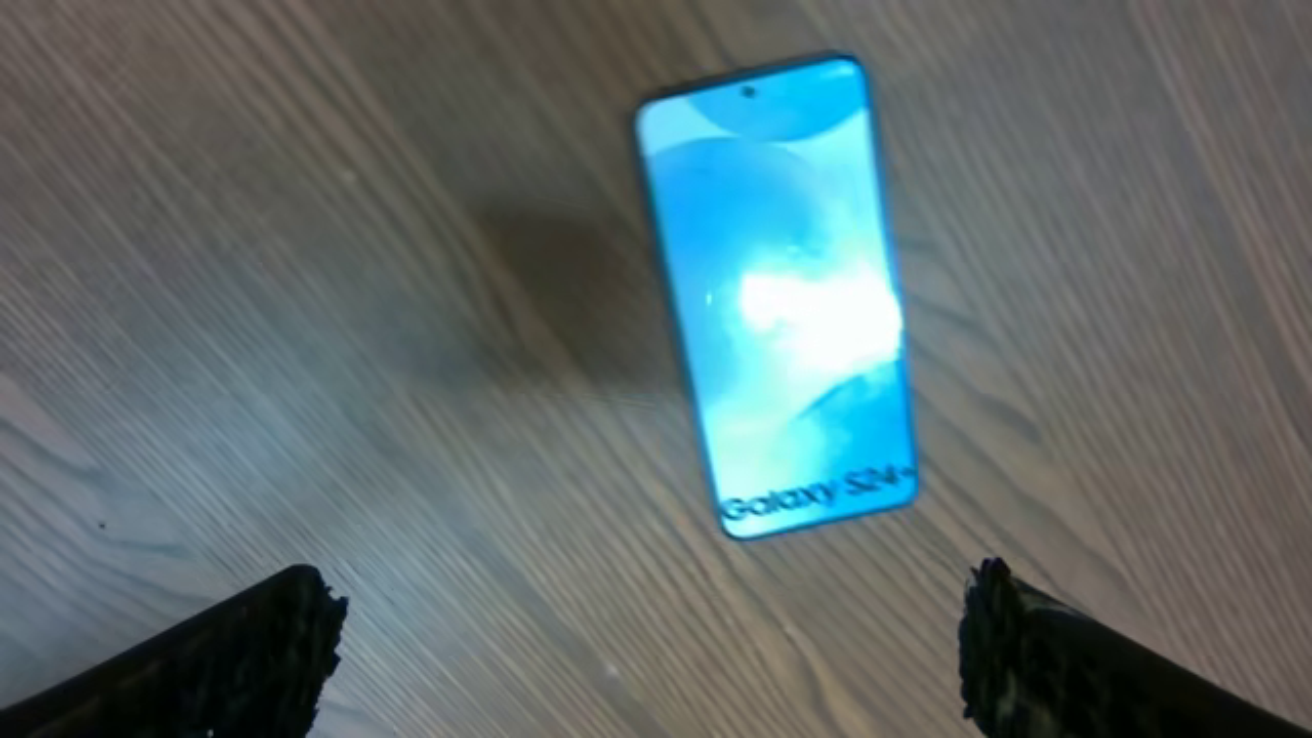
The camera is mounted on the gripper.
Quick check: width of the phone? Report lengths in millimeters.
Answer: 75 millimeters
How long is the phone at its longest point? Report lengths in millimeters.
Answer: 158 millimeters
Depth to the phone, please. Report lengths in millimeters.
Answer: 210 millimeters
